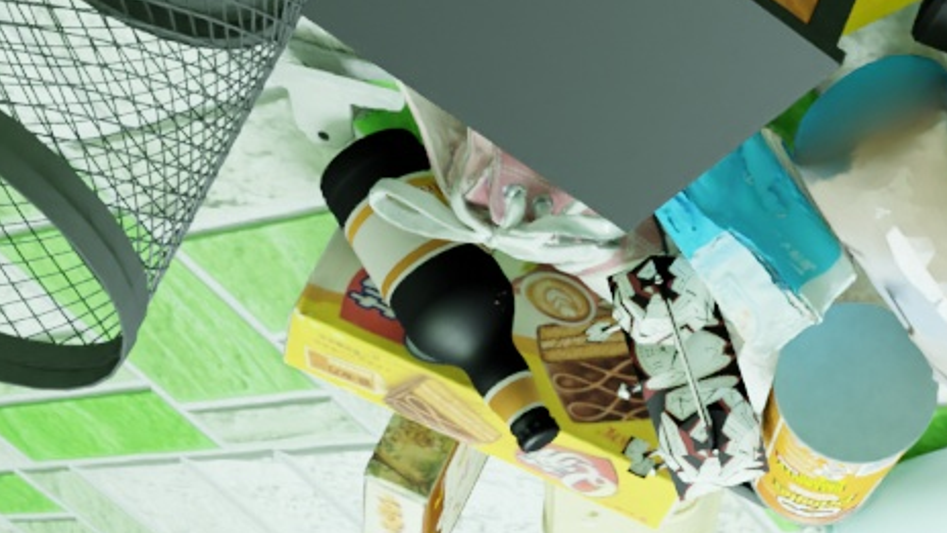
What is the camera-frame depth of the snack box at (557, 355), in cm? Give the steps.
Edges: (289, 320), (677, 495)
Physical size across the view: about 23.3 cm
Size in the image = sqrt((677 - 289)^2 + (495 - 320)^2) = 426 px
Focal length: about 1870 px
Distance = focal length * physical size / size in the image = 1870 * 23.3 / 426 = 102.3 cm
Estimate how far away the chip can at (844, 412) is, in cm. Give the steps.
Edges: (905, 332), (758, 500)
Physical size across the view: about 11.3 cm
Size in the image = sqrt((905 - 758)^2 + (500 - 332)^2) = 223 px
Distance = focal length * physical size / size in the image = 1870 * 11.3 / 223 = 94.8 cm
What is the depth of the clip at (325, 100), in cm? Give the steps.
Edges: (296, 42), (386, 111)
Physical size across the view: about 5.9 cm
Size in the image = sqrt((386 - 296)^2 + (111 - 42)^2) = 113 px
Distance = focal length * physical size / size in the image = 1870 * 5.9 / 113 = 97.6 cm
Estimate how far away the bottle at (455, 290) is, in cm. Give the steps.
Edges: (355, 140), (544, 448)
Physical size across the view: about 18.5 cm
Size in the image = sqrt((544 - 355)^2 + (448 - 140)^2) = 361 px
Distance = focal length * physical size / size in the image = 1870 * 18.5 / 361 = 95.8 cm
